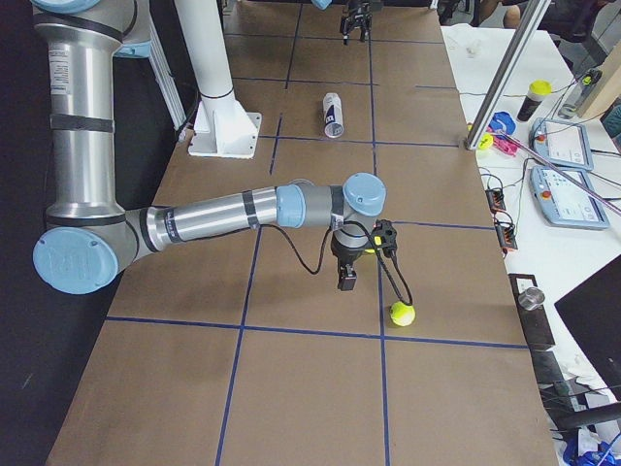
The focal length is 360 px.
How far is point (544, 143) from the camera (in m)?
1.568
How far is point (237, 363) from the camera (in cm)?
96.4
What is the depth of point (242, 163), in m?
1.392
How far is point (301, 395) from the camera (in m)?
0.920
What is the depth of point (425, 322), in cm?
103.0
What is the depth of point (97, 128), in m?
0.563
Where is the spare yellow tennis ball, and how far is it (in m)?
(485, 142), 1.553 m
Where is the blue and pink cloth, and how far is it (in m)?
(504, 121), 1.676 m
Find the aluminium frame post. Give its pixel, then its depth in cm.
(533, 15), 101.6 cm
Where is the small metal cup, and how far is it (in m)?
(530, 299), 1.074 m
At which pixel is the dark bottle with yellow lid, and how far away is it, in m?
(538, 89), 1.557 m
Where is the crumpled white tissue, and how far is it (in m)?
(467, 41), 2.103 m
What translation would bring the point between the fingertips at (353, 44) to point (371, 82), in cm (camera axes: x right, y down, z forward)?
11.1, 6.2, 23.0
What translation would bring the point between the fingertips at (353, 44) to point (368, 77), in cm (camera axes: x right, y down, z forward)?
10.0, 3.1, 25.0
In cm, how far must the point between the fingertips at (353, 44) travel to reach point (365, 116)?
29.2
